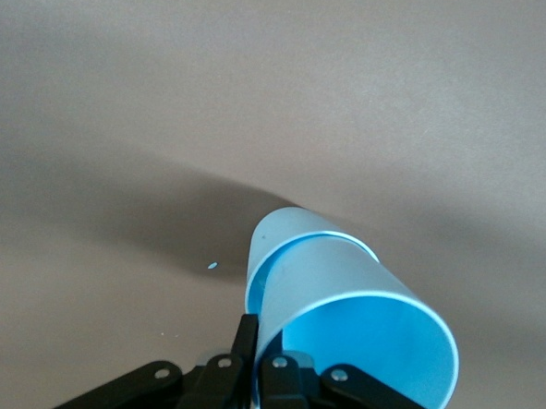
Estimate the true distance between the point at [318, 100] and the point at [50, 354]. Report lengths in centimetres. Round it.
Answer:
Somewhere around 28 centimetres.
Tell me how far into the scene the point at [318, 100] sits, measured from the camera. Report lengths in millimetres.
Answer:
About 234 millimetres.
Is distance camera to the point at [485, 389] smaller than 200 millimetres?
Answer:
No
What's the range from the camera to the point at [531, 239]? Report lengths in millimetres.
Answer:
Its depth is about 284 millimetres.
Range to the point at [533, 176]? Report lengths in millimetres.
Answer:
Looks like 265 millimetres.
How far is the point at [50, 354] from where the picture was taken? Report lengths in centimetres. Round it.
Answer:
Estimated at 28 centimetres.
